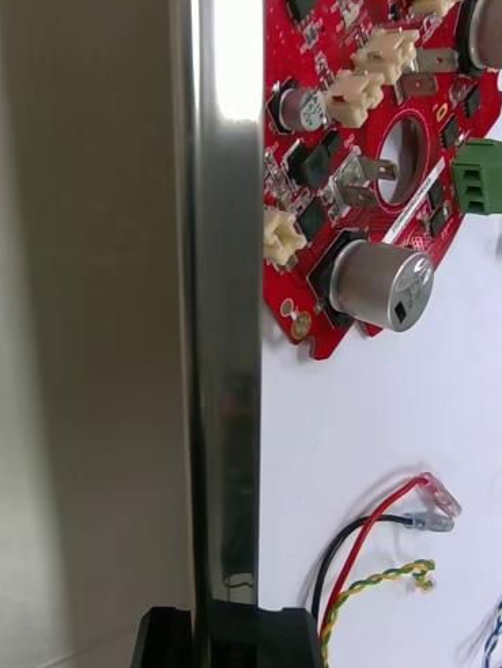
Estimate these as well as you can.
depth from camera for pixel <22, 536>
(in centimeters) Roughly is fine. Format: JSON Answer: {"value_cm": 11}
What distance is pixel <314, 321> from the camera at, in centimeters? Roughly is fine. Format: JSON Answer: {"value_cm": 15}
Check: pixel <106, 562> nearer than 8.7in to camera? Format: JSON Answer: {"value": true}
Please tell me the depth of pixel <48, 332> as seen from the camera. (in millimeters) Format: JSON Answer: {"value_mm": 102}
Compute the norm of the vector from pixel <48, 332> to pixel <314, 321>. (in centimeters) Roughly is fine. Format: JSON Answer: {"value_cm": 7}
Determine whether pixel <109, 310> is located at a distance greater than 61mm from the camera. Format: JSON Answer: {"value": true}
